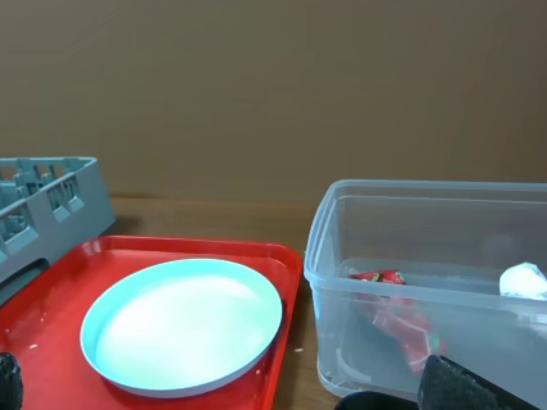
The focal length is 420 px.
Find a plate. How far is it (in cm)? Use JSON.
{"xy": [179, 326], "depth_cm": 39.5}
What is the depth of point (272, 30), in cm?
53.4
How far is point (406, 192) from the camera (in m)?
0.392
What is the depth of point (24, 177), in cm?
65.2
